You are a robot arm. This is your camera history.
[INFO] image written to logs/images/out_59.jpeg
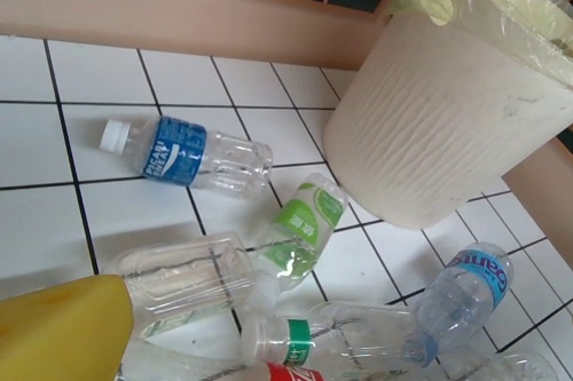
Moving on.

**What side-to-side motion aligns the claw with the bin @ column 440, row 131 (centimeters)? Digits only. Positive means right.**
+9.7

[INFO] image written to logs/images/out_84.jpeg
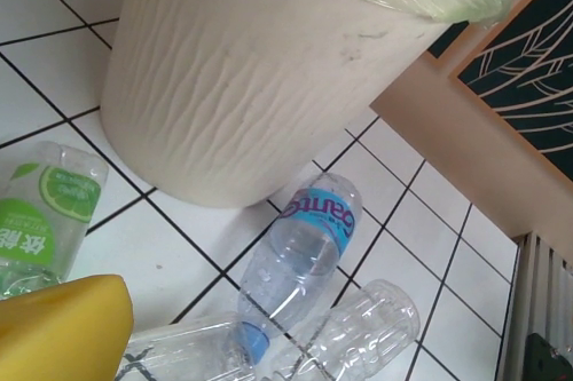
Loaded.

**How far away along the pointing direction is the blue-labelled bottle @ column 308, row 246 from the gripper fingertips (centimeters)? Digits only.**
24.1

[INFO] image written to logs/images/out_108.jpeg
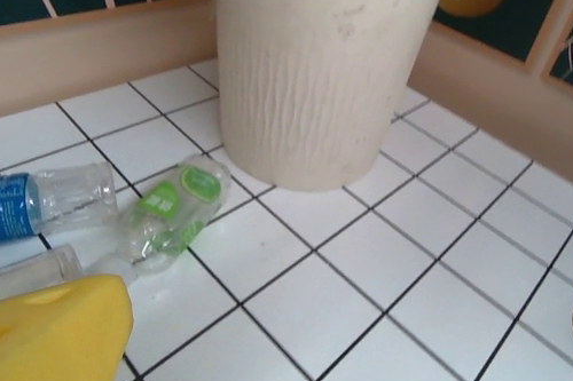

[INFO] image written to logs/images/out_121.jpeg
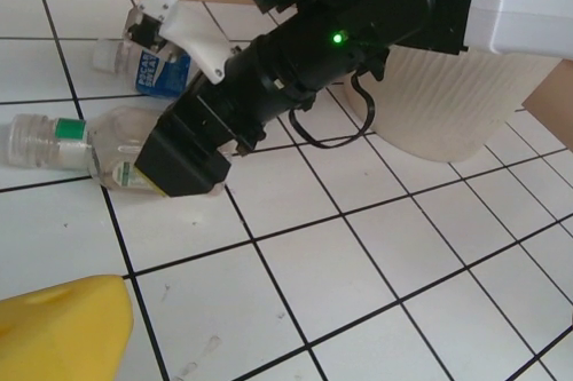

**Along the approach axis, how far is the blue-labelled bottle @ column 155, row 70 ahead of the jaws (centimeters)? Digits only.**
34.9

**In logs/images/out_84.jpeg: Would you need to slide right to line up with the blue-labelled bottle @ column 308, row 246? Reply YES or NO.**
NO.

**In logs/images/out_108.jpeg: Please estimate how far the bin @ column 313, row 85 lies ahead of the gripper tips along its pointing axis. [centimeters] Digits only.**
35.0

